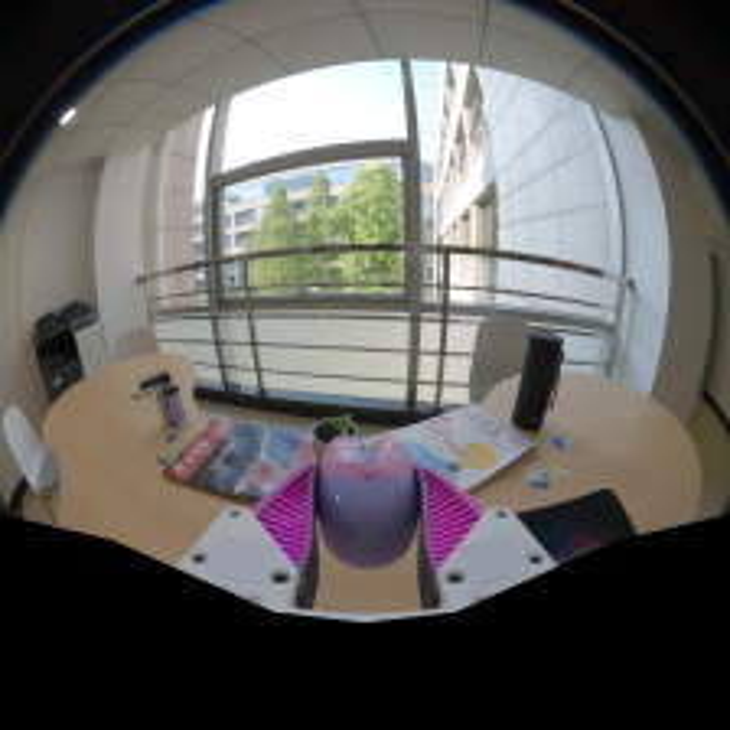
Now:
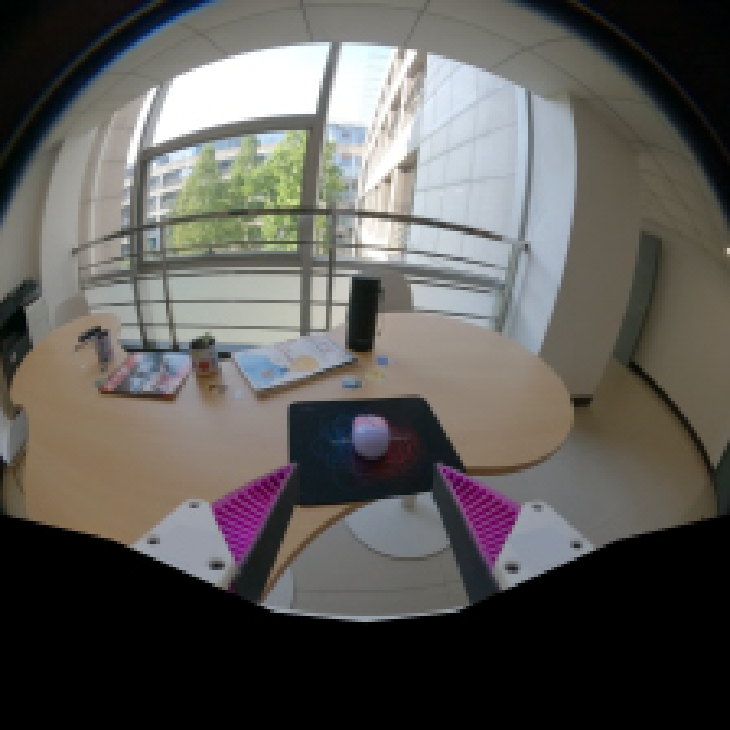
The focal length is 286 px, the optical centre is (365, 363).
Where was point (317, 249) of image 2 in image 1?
[428, 291]
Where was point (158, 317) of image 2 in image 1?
[241, 360]
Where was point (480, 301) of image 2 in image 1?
[585, 345]
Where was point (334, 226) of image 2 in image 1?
[445, 266]
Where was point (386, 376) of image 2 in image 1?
[570, 465]
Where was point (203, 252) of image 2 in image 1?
[294, 293]
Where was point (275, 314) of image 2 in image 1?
[379, 364]
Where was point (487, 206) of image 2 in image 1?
[583, 239]
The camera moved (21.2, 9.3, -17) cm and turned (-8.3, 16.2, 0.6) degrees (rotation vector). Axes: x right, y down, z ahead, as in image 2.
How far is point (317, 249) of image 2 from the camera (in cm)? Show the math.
Match in image 1: (428, 291)
Lens distortion: too large to triangulate
Depth ≈ 176.7 cm
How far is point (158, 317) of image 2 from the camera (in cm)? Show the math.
Match in image 1: (241, 360)
Lens distortion: too large to triangulate
Depth ≈ 189.0 cm
